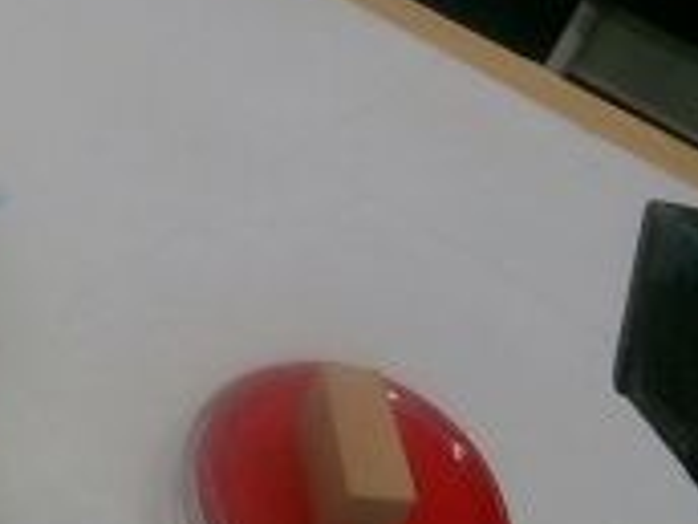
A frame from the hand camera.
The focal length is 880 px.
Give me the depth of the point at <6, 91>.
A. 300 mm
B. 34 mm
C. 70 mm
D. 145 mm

A

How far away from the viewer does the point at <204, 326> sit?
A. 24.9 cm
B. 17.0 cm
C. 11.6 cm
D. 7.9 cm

A

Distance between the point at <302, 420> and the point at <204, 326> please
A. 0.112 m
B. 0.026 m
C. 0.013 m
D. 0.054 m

D

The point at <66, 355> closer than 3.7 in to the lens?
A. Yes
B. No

B

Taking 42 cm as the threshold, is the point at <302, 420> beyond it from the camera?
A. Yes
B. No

B

